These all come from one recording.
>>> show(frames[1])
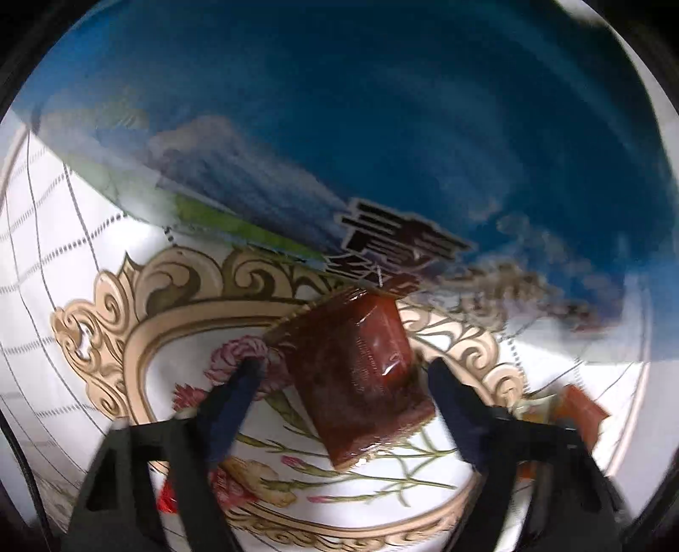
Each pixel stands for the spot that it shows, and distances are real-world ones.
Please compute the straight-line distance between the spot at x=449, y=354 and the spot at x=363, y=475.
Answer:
about 9.7 centimeters
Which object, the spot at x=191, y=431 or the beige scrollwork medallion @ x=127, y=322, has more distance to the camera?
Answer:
the beige scrollwork medallion @ x=127, y=322
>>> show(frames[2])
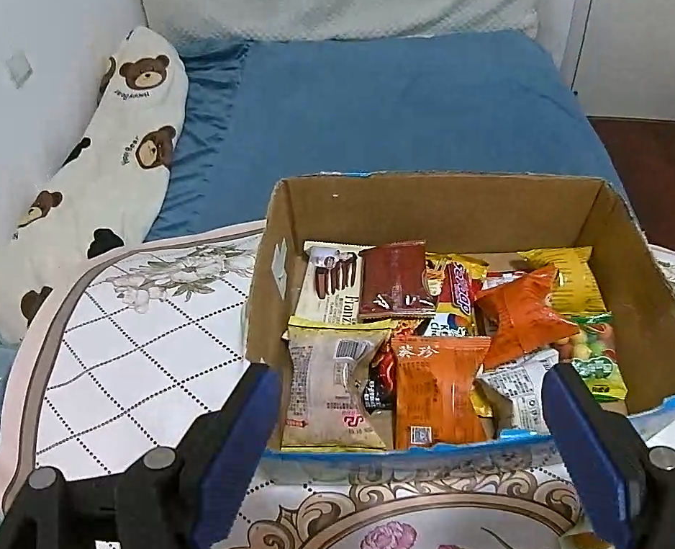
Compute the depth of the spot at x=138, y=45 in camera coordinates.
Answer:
about 124.0 centimeters
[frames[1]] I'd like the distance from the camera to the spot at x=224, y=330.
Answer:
about 12.7 centimeters
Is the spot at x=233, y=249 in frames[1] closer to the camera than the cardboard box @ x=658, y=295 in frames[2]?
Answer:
yes
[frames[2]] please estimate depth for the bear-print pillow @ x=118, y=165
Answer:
about 108.2 centimeters
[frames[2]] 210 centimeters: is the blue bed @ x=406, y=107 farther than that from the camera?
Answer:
no
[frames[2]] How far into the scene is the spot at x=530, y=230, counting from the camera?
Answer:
about 44.3 centimeters
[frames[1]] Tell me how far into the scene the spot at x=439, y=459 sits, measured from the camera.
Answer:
about 14.3 centimeters
